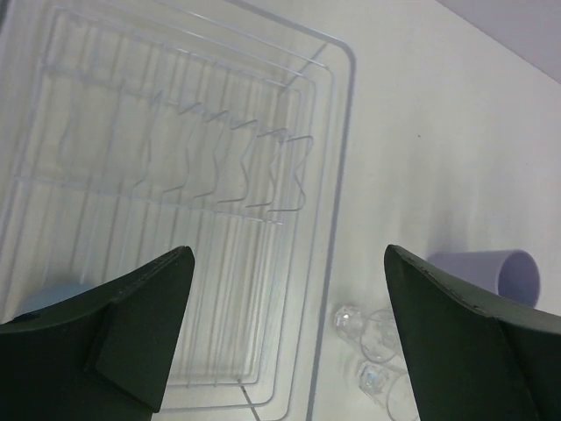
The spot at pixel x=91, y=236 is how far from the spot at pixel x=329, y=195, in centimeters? Straight line: 28.9 centimeters.
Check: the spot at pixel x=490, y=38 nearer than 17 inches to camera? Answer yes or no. No
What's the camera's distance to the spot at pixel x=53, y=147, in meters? Depth: 0.341 meters.
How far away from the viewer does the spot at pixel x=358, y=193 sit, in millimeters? Looks like 486 millimeters.
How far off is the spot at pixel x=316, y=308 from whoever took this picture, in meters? I'd estimate 0.451 meters.
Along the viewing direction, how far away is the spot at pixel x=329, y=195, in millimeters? Close to 468 millimeters.
